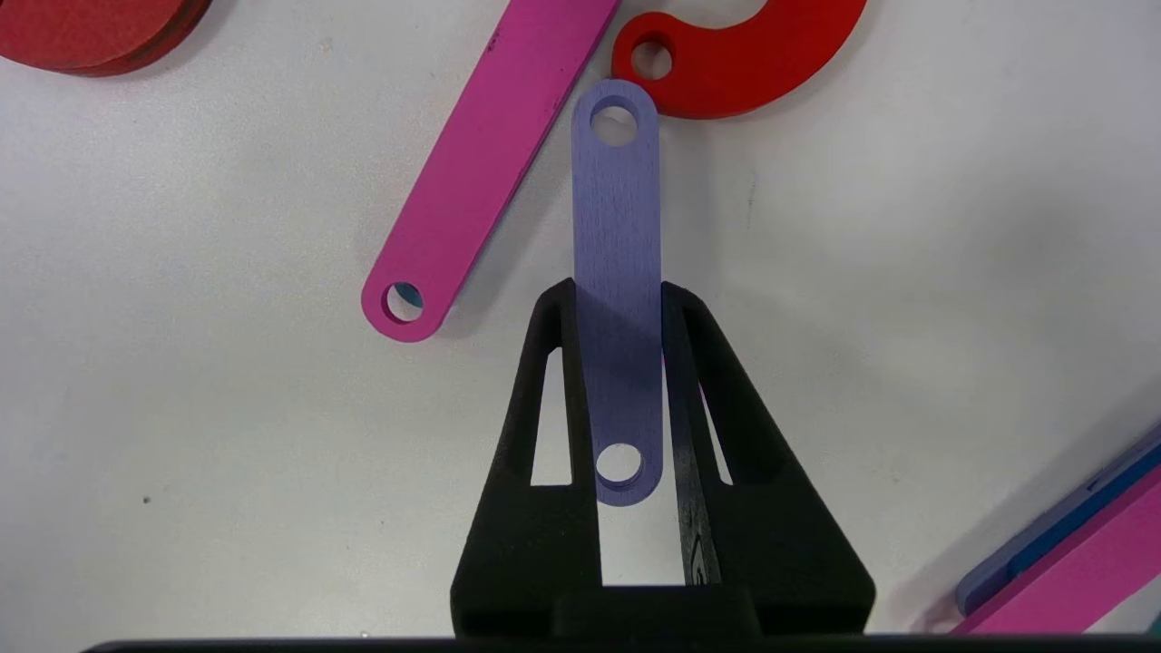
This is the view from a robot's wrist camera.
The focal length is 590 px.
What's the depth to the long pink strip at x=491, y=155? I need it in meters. Around 0.132 meters.
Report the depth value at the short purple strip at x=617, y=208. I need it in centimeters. Around 11.6 centimeters.
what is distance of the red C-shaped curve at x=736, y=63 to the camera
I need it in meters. Around 0.130 meters.
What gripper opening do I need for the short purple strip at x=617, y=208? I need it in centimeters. Around 1.7 centimeters.
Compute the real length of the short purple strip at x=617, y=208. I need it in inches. Around 3.5 inches.
